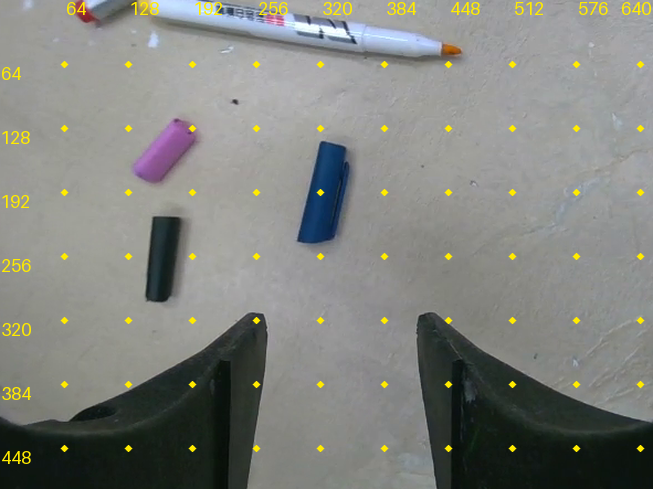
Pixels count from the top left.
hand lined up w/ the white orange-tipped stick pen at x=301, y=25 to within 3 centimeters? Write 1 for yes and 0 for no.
0

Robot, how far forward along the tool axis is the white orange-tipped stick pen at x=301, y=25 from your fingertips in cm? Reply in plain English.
10.5 centimeters ahead.

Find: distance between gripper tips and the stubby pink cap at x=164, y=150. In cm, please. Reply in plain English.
Estimated at 11.8 centimeters.

